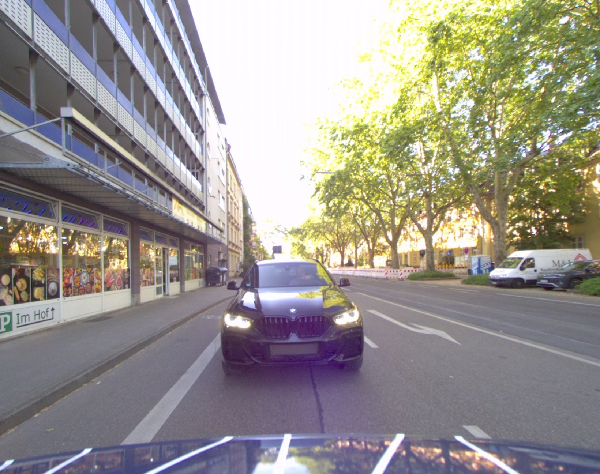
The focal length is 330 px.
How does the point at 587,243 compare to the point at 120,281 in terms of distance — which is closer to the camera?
the point at 120,281

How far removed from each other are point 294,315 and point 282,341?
413 mm

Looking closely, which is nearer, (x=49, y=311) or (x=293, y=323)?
(x=293, y=323)

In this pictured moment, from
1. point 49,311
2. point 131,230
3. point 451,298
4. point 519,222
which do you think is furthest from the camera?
point 519,222

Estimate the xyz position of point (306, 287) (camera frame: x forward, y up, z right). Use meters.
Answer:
(5.97, -0.93, 0.10)

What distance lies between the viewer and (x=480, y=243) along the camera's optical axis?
45.5 meters

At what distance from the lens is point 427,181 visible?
31.3 metres

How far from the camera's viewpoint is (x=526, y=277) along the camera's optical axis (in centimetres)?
2045

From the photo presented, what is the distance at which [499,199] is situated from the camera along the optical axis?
25.0m

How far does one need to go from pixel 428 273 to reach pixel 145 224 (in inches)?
1144

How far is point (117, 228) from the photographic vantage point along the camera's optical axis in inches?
452

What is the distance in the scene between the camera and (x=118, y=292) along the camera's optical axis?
10581mm

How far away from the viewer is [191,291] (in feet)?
65.3

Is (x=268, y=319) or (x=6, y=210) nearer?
(x=268, y=319)

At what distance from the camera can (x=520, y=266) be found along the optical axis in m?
20.5

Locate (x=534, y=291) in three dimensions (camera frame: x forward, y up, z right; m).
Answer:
(19.00, -3.13, 13.11)

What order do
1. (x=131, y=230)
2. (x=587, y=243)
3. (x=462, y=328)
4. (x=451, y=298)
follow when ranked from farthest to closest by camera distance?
(x=587, y=243)
(x=451, y=298)
(x=131, y=230)
(x=462, y=328)

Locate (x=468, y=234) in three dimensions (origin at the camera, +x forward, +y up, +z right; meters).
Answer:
(48.29, 0.17, 23.70)

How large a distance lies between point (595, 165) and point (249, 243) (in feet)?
164

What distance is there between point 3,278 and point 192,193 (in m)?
15.5

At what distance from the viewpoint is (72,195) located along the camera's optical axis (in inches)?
295

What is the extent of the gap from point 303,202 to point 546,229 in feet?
157

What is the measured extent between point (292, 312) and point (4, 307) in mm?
5743
